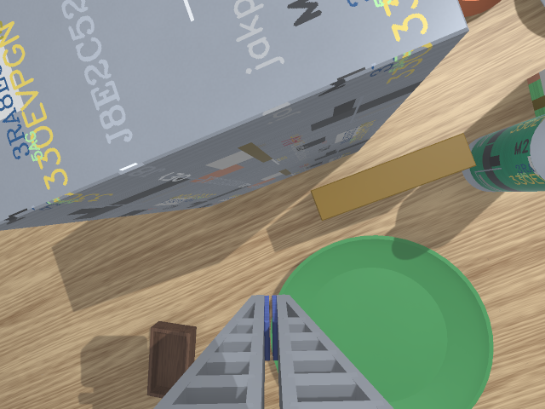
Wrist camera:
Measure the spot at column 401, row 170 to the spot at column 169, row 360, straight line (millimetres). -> 317
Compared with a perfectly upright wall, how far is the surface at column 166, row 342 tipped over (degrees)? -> 90
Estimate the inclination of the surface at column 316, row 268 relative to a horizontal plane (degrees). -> 21
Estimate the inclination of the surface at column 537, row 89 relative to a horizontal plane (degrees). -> 90
